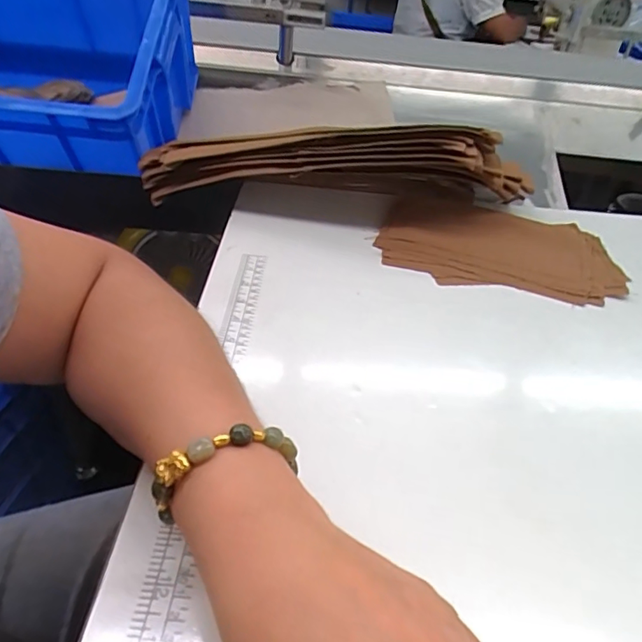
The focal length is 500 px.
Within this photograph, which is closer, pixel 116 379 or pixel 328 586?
pixel 328 586

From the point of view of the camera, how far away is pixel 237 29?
84.6cm

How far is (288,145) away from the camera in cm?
52.0

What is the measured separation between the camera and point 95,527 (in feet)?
1.247

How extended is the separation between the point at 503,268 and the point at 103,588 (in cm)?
41.1

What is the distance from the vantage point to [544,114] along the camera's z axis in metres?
0.887

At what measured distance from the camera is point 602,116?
0.879 metres

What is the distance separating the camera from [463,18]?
6.179 feet

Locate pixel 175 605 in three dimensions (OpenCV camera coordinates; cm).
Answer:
(-6.7, 13.1, 23.0)

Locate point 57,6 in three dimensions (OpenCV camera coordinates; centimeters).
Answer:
(-39.8, -47.4, 75.2)

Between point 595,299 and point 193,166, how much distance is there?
419 mm

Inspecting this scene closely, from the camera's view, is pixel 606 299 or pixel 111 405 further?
pixel 606 299

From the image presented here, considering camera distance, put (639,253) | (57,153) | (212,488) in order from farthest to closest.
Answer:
(57,153), (639,253), (212,488)

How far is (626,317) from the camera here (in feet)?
1.496

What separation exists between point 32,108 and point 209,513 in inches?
20.01

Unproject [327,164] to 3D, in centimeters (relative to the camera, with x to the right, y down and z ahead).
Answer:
(0.6, -16.7, 53.0)

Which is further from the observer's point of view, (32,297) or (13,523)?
(13,523)

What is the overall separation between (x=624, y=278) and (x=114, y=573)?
0.496m

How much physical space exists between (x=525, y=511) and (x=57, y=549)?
453mm

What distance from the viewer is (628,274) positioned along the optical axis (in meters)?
0.500

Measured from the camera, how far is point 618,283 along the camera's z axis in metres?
0.481

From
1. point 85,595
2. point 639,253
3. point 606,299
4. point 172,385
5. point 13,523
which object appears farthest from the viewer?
point 639,253

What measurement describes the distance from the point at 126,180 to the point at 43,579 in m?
0.430
